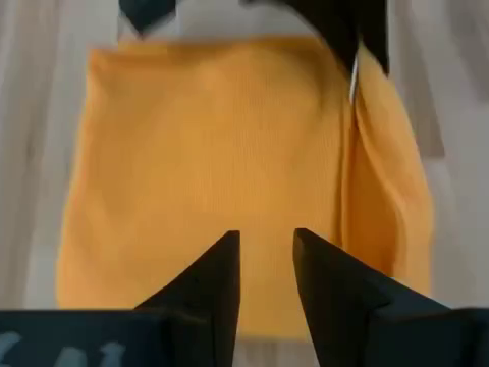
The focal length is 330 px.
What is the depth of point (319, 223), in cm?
15.8
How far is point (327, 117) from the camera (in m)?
0.171
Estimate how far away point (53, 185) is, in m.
0.189
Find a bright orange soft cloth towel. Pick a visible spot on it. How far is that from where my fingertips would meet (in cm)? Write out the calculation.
Where the fingertips would meet: pixel (265, 244), depth ≈ 11.0 cm
Bright orange soft cloth towel: pixel (228, 143), depth ≈ 17.6 cm
Forward = object depth - fingertip depth = 17.6 - 11.0 = 6.6 cm
Right of the fingertips ≈ -1.3 cm
Down from the fingertips ≈ -4.2 cm
Total distance = √(forward² + right² + down²) = √(6.6² + (-1.3)² + (-4.2)²) = 7.9 cm
